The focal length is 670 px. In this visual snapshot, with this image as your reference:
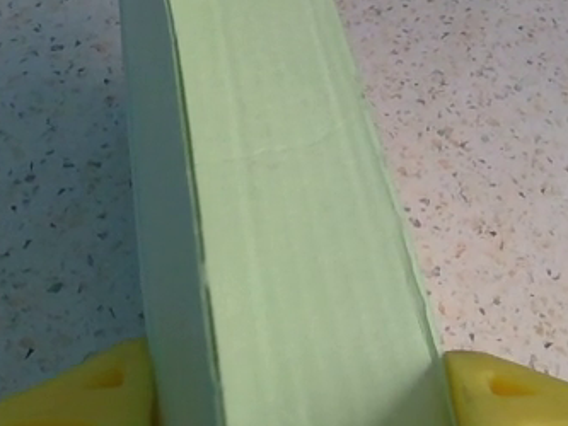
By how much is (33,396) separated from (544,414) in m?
0.058

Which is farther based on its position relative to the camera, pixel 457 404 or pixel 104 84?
pixel 104 84

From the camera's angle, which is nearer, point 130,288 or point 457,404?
point 457,404

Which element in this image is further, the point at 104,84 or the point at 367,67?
the point at 367,67

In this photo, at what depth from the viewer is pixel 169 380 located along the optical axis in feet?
0.274

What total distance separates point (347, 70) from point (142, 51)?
3.8 centimetres

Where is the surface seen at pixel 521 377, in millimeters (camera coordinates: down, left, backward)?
(20, -29, -83)

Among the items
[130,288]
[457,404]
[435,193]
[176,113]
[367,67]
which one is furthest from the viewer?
[367,67]

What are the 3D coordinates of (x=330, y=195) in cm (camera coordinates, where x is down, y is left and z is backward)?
(-0.3, -0.7, -10.5)

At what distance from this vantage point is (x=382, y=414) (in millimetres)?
87

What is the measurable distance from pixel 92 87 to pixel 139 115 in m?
0.131

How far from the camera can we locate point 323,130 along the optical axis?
4.39 inches

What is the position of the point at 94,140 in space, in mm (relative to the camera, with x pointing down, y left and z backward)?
(-25, 65, -230)

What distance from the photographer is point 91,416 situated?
0.246ft

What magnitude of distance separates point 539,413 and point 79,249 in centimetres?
16.4

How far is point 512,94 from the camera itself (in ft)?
0.871

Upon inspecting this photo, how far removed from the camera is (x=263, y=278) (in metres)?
0.094

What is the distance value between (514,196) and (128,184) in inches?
5.36

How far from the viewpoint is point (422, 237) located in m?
0.226

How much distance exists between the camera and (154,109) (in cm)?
11.4

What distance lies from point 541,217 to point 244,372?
0.180 m

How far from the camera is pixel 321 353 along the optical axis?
0.090 meters

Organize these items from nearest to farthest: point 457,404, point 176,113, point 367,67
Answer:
point 457,404 → point 176,113 → point 367,67
